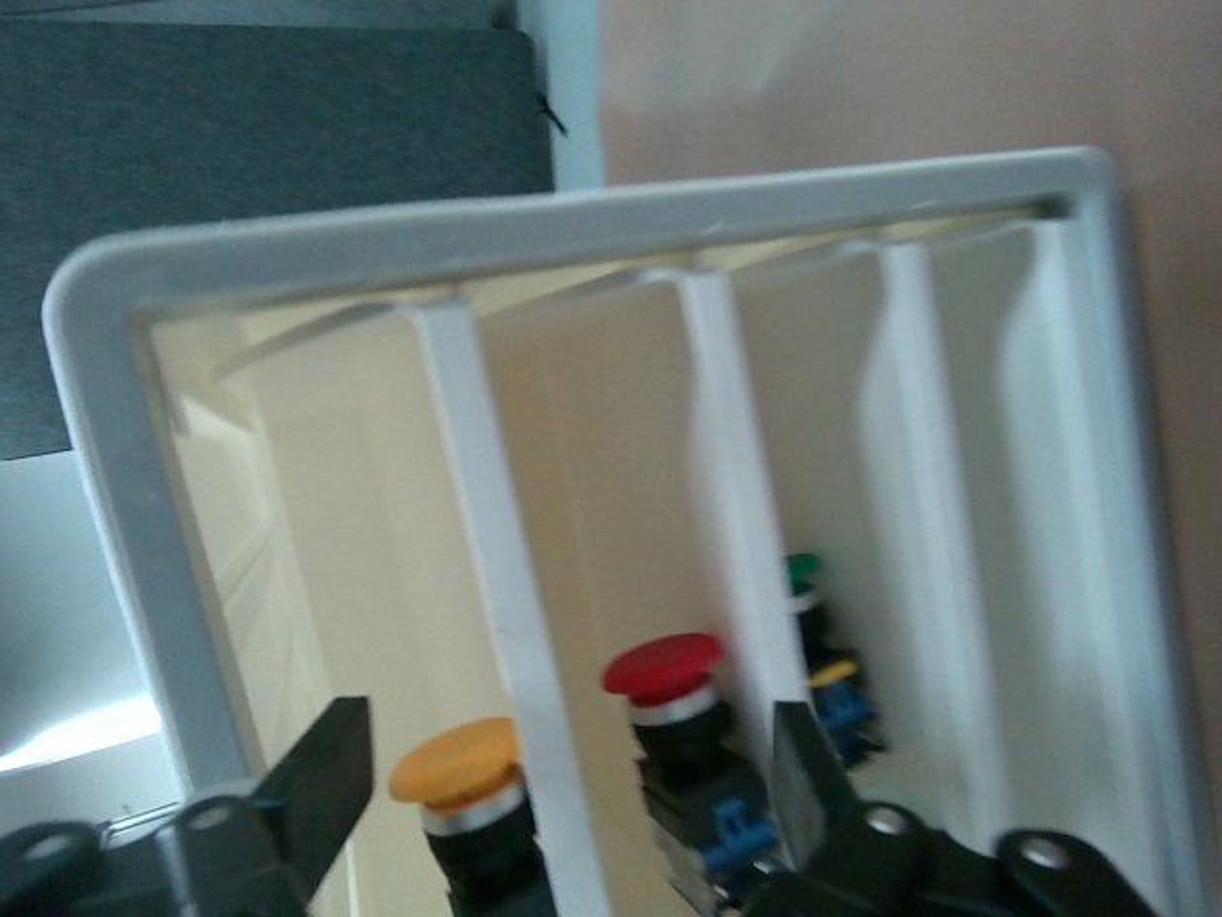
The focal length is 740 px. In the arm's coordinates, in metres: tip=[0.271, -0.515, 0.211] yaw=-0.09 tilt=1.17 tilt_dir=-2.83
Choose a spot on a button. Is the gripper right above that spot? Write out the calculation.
Button: pixel (463, 767)
Going straight down, the gripper lands at: (1158, 528)
Error right in the image ≈ -0.032 m
Error up in the image ≈ -0.028 m
Image right, in the arm's axes = (cos(yaw), sin(yaw)) = (cos(-0.09), sin(-0.09)) = (0.996, -0.090)
Image up, in the arm's axes = (-sin(yaw), cos(yaw)) = (0.090, 0.996)
Move = error right × image right + error up × image up = -0.032 × (0.996, -0.090) + (-0.028) × (0.090, 0.996) = (-0.034, -0.025) m
Goal = tip + move = (0.271, -0.515) + (-0.034, -0.025) = (0.237, -0.540) m
Distance to move = √((-0.034)² + (-0.025)²) = 0.042 m
Lined up (within 0.02 m)? 0.042 ≥ 0.02, so no
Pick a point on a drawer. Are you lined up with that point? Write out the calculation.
Drawer: pixel (575, 230)
Going straight down, the gripper lands at: (1158, 528)
Error right in the image ≈ -0.046 m
Error up in the image ≈ 0.103 m
Image right, in the arm's axes = (cos(yaw), sin(yaw)) = (cos(-0.09), sin(-0.09)) = (0.996, -0.090)
Image up, in the arm's axes = (-sin(yaw), cos(yaw)) = (0.090, 0.996)
Move = error right × image right + error up × image up = -0.046 × (0.996, -0.090) + 0.103 × (0.090, 0.996) = (-0.037, 0.107) m
Goal = tip + move = (0.271, -0.515) + (-0.037, 0.107) = (0.234, -0.408) m
Distance to move = √((-0.037)² + 0.107²) = 0.113 m
Lined up (within 0.02 m)? 0.113 ≥ 0.02, so no
